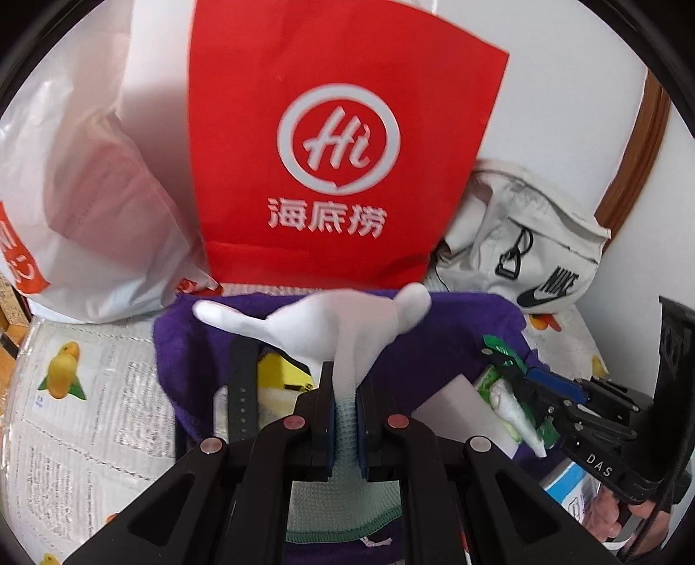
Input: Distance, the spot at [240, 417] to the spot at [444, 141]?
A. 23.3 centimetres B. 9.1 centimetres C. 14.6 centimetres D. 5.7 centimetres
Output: A.
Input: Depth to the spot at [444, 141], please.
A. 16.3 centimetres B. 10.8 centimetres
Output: A.
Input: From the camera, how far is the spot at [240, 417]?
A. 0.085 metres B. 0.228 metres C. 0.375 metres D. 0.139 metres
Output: D.
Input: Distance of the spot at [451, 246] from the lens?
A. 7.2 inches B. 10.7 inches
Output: B.
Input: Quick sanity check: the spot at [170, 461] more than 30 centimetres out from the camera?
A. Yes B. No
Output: B.
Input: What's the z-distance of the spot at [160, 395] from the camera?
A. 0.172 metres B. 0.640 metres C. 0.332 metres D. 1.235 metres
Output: A.
